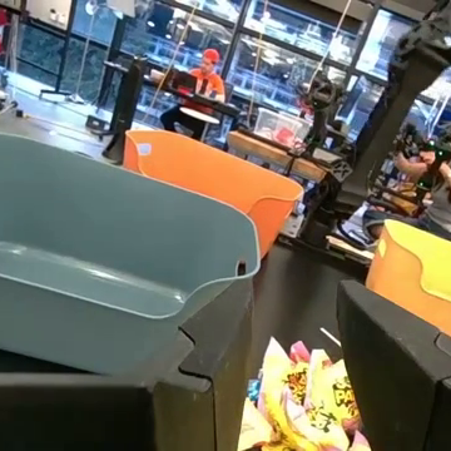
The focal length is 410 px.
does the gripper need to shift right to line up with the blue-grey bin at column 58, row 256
No

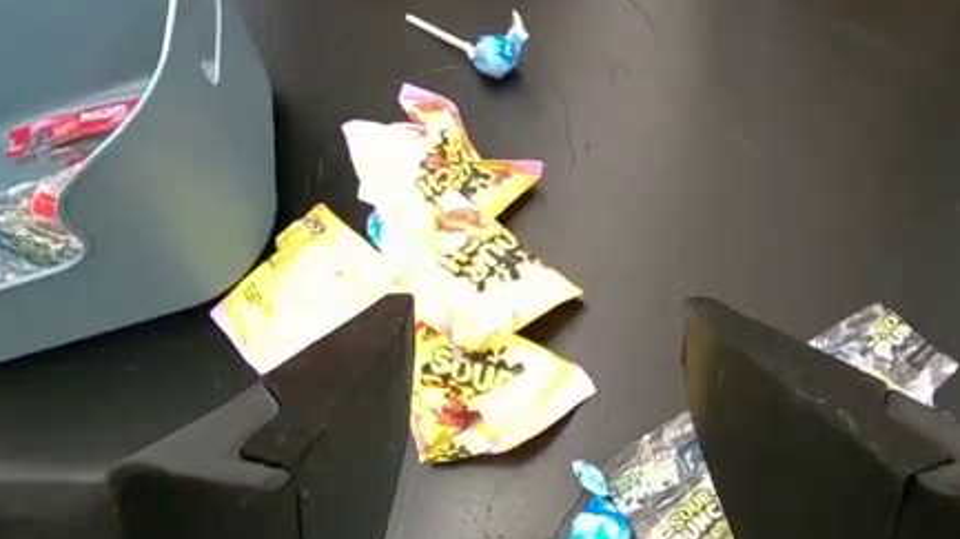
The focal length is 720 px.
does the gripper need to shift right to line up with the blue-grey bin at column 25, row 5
No

